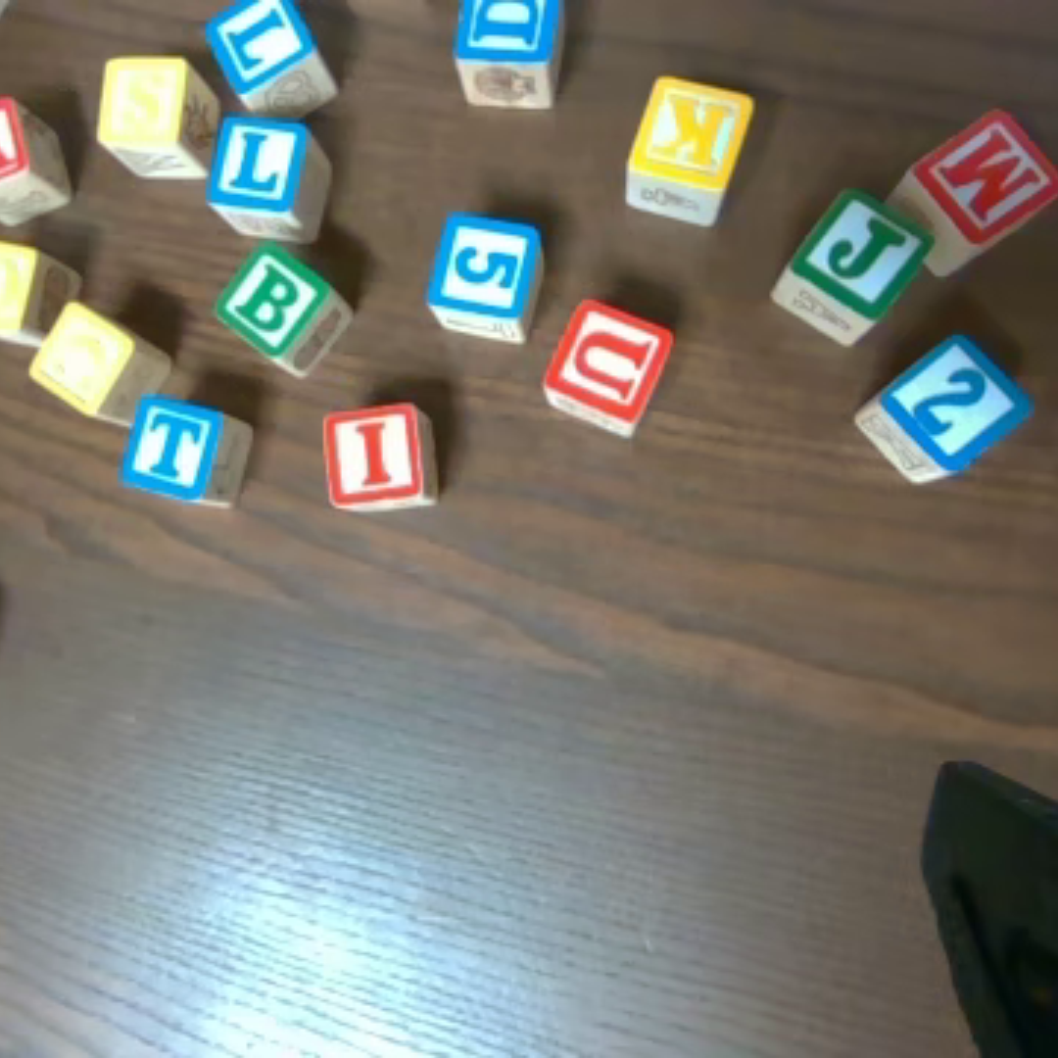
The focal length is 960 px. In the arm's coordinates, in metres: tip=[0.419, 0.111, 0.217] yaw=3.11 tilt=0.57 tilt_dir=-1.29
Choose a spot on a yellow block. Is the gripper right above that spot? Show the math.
Yellow block: pixel (695, 121)
Going straight down, the gripper lands at: (539, 703)
Gap right in the image ≈ 0.050 m
Gap up in the image ≈ 0.175 m
Image right, in the arm's axes = (cos(yaw), sin(yaw)) = (cos(3.11), sin(3.11)) = (-1.000, 0.032)
Image up, in the arm's axes = (-sin(yaw), cos(yaw)) = (-0.032, -1.000)
Move = gap right × image right + gap up × image up = 0.050 × (-1.000, 0.032) + 0.175 × (-0.032, -1.000) = (-0.056, -0.173) m
New position = tip + move = (0.419, 0.111) + (-0.056, -0.173) = (0.363, -0.062) m
Distance to move = √((-0.056)² + (-0.173)²) = 0.182 m
Lined up (within 0.02 m)? 0.182 ≥ 0.02, so no
